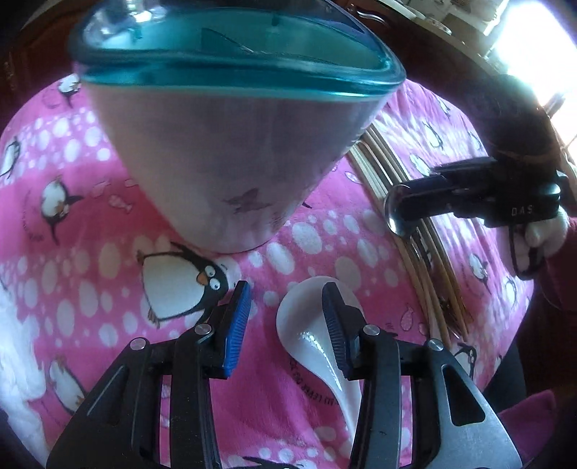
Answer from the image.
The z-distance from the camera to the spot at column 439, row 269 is 6.6 in.
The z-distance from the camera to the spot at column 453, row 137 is 12.0 in.
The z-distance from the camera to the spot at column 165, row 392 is 3.3 in.
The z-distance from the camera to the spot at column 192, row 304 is 4.4 in.
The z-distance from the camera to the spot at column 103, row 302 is 3.7 in.
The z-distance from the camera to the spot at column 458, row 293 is 6.1 in.
